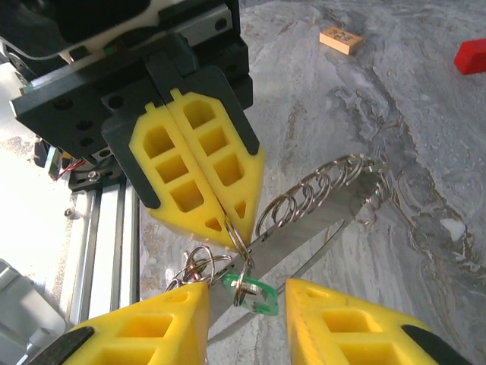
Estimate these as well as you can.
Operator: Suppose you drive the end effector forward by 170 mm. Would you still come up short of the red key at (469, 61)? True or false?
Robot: true
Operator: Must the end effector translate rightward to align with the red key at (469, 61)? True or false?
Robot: true
